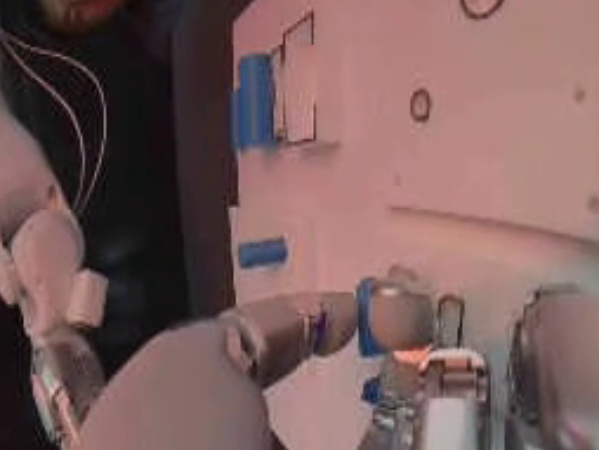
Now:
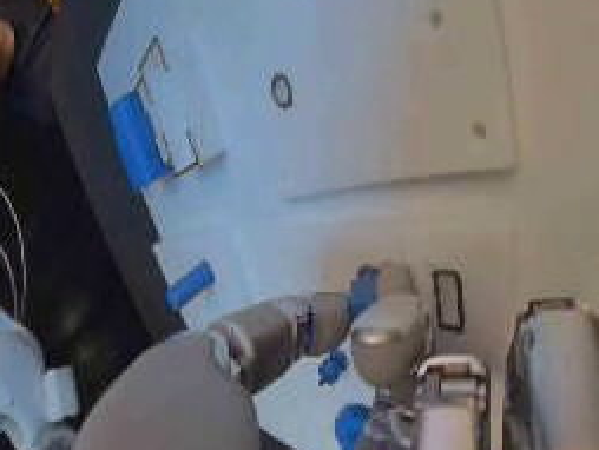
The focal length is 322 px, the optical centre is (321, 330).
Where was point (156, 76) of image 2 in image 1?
[295, 50]
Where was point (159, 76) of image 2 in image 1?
[298, 51]
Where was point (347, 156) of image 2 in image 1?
[467, 185]
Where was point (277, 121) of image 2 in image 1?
[407, 130]
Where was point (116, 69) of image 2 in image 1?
[252, 32]
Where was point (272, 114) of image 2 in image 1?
[404, 122]
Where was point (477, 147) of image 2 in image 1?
[589, 217]
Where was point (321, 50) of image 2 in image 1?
[469, 84]
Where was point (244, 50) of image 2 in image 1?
[393, 58]
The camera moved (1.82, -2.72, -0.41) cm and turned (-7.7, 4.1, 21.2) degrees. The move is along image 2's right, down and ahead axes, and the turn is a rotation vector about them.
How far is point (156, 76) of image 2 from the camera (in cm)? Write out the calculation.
Same point in image 1: (295, 50)
Lens distortion: too large to triangulate
Depth by eye ≈ 16.0 cm
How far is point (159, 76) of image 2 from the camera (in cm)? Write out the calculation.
Same point in image 1: (298, 51)
Lens distortion: too large to triangulate
Depth by eye ≈ 15.9 cm
